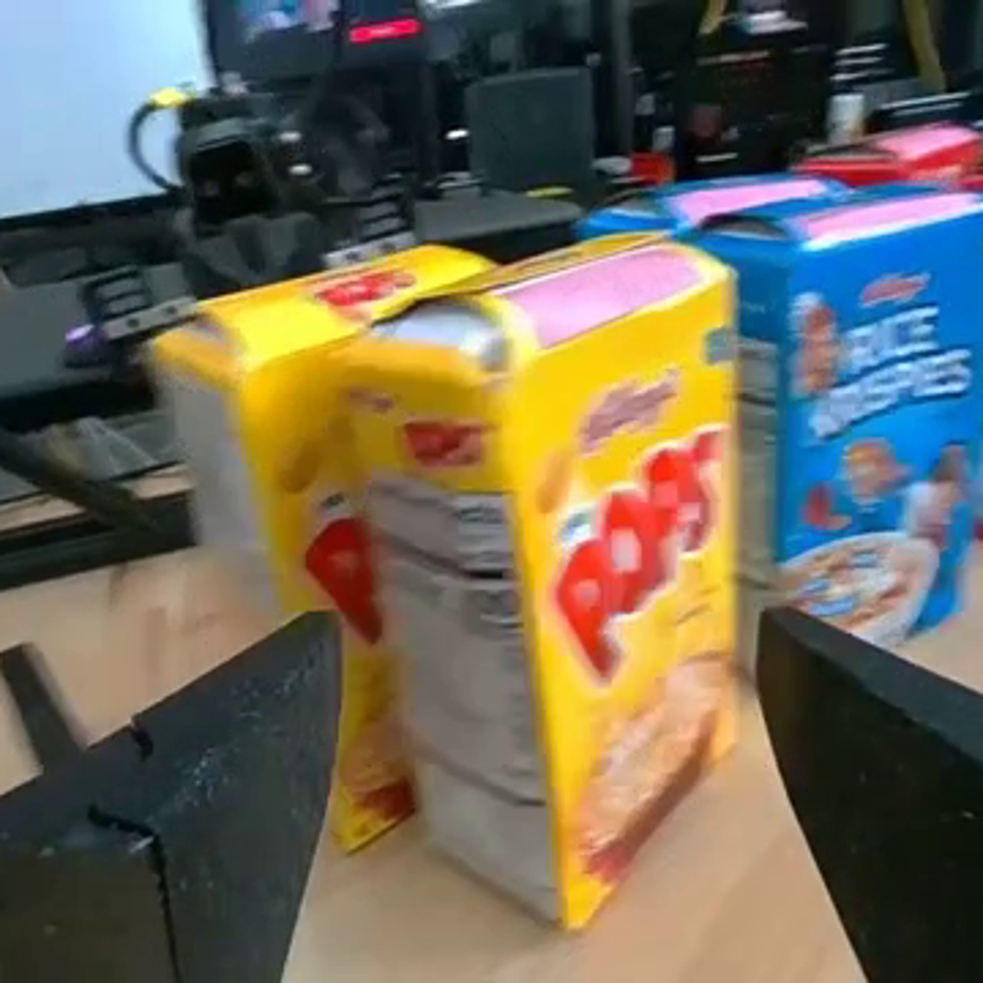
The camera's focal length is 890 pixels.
Direction in the image for moving the red box located at <929, 151> to the yellow cereal box located at <542, 386>? Pick up or down.
(A) up
(B) down
(B) down
Does the gripper overshoot the red box located at <929, 151> with its fingertips when it advances 100 millimeters in its pointing direction?
(A) No
(B) Yes
(A) No
Someone wants to drag the yellow cereal box located at <542, 386> to the blue cereal box located at <869, 268>. Do they drag it right or left in the picture?
(A) left
(B) right
(B) right
If the red box located at <929, 151> is the reference, is the yellow cereal box located at <542, 386> farther from the camera or closer?
(A) farther
(B) closer
(B) closer
Which side of the image would the yellow cereal box located at <542, 386> move toward on its way to the red box located at <929, 151>, the left or the right?
(A) right
(B) left
(A) right
Would you say the blue cereal box located at <869, 268> is farther from the viewer than the red box located at <929, 151>, or closer to the viewer?
(A) closer
(B) farther
(A) closer
